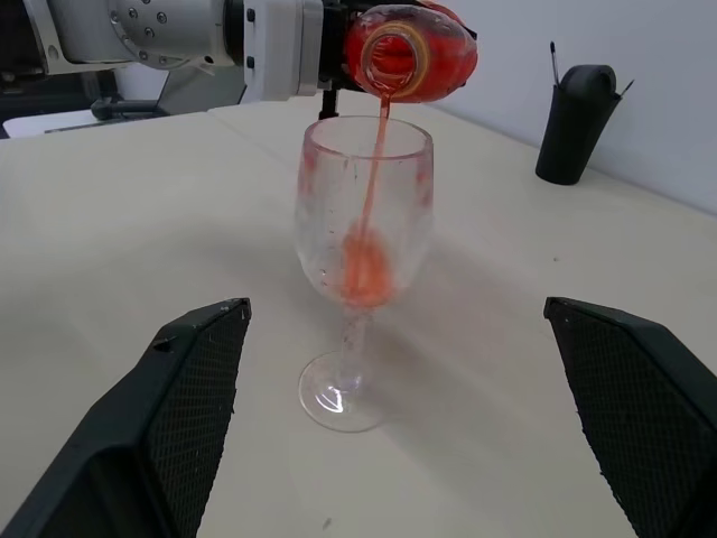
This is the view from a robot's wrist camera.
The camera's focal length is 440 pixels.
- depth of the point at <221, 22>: 0.24 metres
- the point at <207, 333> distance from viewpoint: 0.08 metres
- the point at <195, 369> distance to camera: 0.07 metres
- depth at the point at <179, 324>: 0.08 metres
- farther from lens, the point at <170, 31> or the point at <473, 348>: the point at <473, 348>
